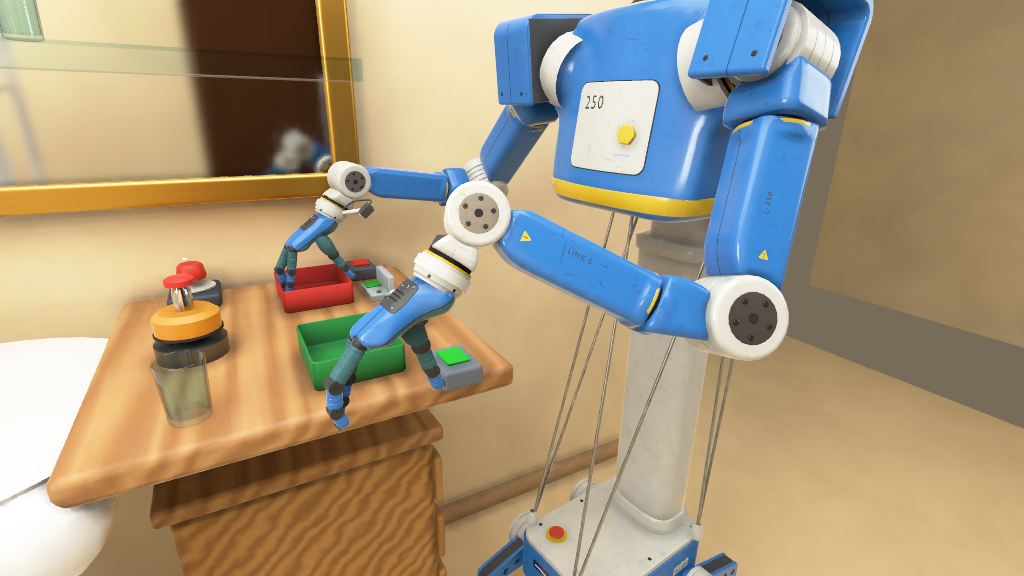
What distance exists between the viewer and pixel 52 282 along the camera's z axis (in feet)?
3.104

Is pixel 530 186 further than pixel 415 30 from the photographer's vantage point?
Yes

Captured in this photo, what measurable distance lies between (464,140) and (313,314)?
0.588 metres

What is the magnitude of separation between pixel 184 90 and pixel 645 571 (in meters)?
1.287

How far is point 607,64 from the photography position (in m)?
0.770

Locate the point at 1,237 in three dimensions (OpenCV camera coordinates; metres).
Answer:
(-0.907, -0.090, 0.893)

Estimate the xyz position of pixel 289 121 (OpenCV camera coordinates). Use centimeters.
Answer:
(-44.8, -33.5, 101.1)

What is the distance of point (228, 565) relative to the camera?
925 millimetres

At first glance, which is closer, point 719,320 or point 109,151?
point 719,320

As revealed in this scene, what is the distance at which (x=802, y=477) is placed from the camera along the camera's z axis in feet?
5.933

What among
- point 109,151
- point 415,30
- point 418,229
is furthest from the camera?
point 418,229

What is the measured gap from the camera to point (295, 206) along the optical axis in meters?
1.118

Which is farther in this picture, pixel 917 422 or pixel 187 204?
pixel 917 422

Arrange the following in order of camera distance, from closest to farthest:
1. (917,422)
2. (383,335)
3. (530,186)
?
1. (383,335)
2. (530,186)
3. (917,422)

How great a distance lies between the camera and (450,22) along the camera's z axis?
1168mm

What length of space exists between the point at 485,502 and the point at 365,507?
681mm

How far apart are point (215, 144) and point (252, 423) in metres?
0.610

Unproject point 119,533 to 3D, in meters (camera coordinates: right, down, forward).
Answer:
(-0.886, 0.554, 1.135)

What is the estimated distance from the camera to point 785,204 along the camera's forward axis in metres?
0.568

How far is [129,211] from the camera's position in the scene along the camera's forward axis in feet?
3.192

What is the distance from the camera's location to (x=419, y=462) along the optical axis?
1.072 metres

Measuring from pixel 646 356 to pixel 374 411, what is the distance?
59.3 centimetres

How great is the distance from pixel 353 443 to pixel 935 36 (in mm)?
3911
